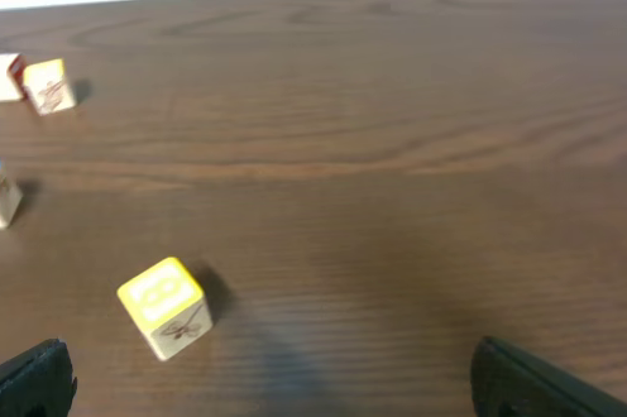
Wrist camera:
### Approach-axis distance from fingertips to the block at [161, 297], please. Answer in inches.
3.1 in in the pointing direction.

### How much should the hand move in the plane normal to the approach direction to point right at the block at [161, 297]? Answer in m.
Move 0.047 m to the left and 0.036 m down.

